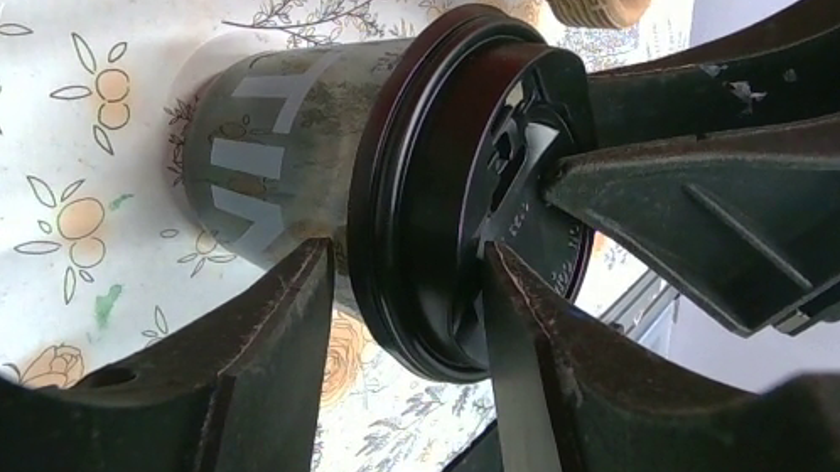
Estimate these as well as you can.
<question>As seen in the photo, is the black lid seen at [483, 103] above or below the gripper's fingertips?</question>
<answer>above</answer>
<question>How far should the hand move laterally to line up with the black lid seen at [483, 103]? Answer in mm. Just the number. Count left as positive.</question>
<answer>-16</answer>
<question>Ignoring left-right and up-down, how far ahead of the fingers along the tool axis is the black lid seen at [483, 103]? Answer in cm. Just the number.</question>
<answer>1.7</answer>
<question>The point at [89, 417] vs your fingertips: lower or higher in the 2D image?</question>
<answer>lower</answer>
